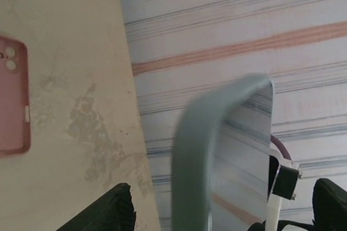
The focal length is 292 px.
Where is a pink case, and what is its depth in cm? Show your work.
Location: (4, 96)
Edge pixels: (6, 37), (6, 155)
Size in pixels = 155 − 37 = 118 px
True size ≈ 15.1 cm
Depth = focal length × true size ÷ size in pixels = 292 × 15.1 ÷ 118 = 37.4 cm
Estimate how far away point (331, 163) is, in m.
0.680
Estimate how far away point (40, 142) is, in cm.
40.3
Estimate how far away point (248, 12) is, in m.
0.690
